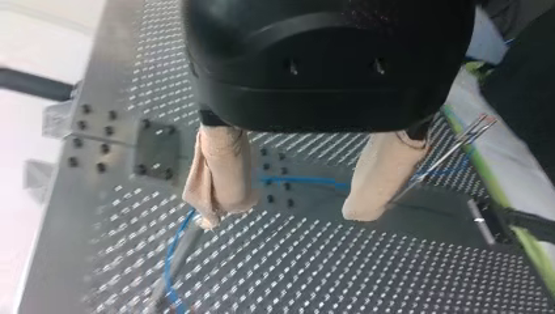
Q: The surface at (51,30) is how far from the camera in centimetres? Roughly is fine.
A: 61
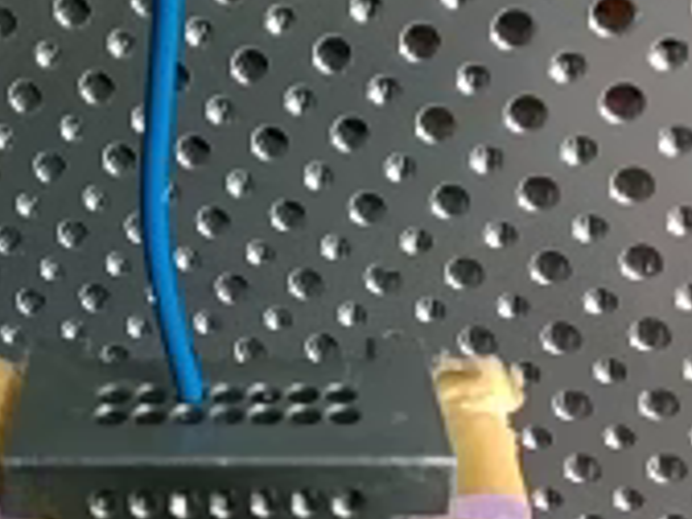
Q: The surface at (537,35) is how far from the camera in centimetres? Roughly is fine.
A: 27
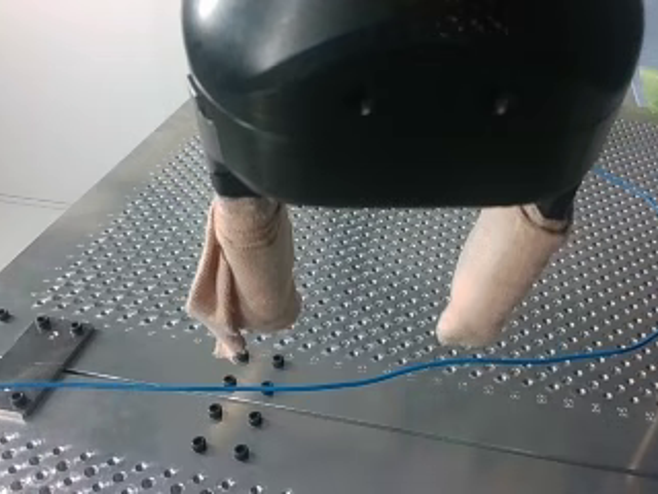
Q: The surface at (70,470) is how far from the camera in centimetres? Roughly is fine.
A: 41
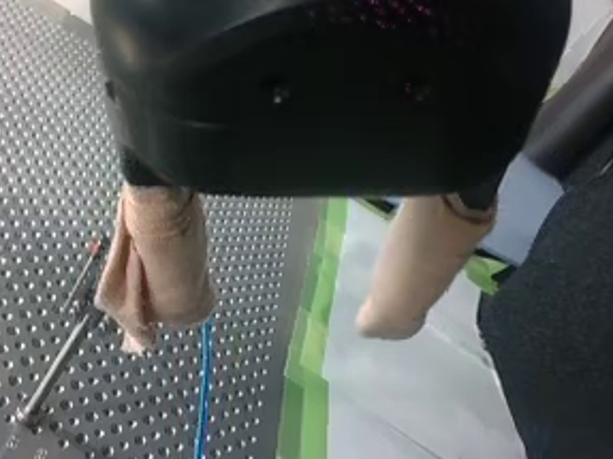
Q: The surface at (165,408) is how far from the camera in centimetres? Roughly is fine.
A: 50
